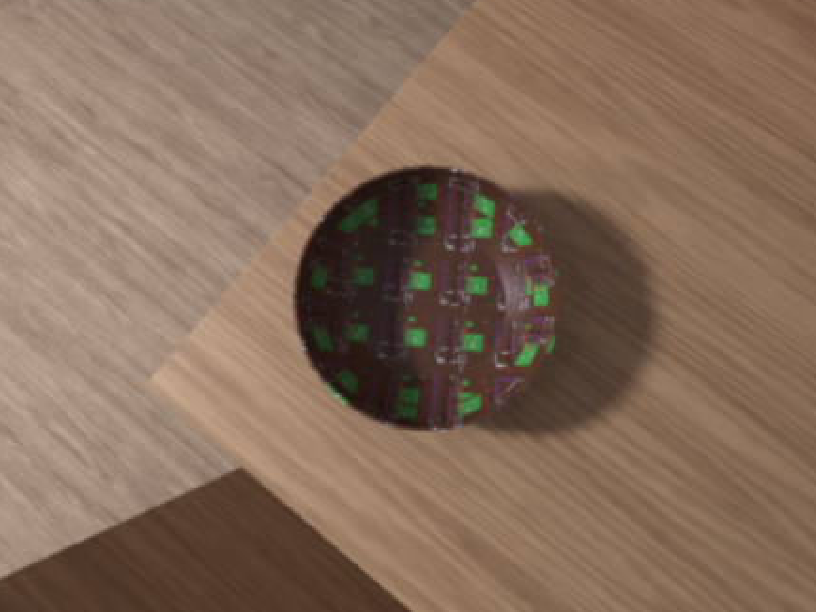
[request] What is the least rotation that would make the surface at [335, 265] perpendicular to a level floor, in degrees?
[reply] 41
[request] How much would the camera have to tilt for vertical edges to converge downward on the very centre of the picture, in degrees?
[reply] 8
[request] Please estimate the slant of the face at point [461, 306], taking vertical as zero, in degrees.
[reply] 90
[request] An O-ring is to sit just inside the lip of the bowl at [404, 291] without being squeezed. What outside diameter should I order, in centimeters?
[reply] 23.9
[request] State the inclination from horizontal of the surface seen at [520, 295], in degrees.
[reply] 41
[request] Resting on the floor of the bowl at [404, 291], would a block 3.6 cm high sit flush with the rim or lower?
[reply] yes
